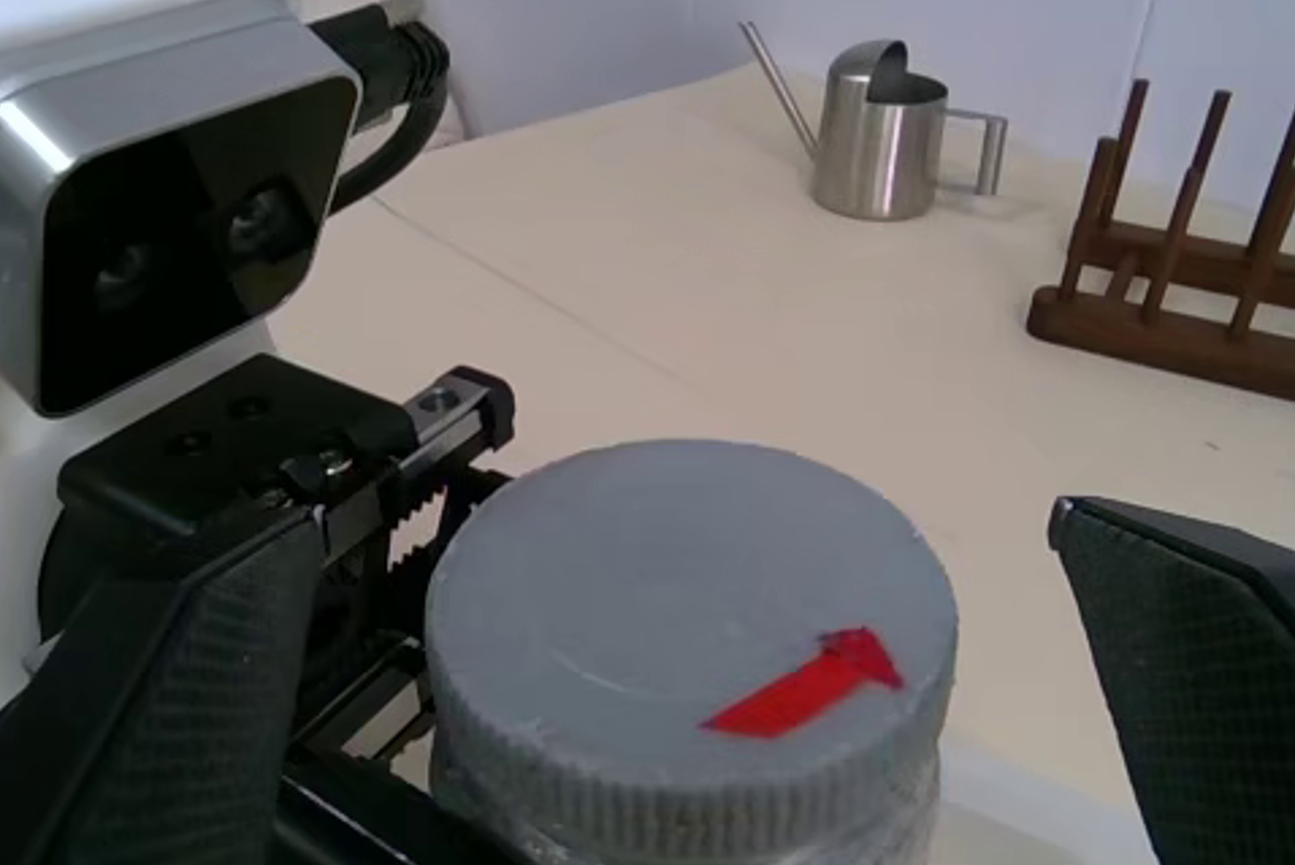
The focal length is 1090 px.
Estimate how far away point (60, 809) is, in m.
0.059
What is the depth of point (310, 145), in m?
0.124
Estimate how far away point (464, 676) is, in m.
0.094
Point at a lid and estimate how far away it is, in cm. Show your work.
Pixel: (692, 638)
Opposite edges: (429, 652), (954, 652)
Span in the image = 954 - 429 = 525 px
Actual span ≈ 4.7 cm
Depth = focal length * actual span / span in the image = 1090 * 4.7 / 525 = 9.8 cm
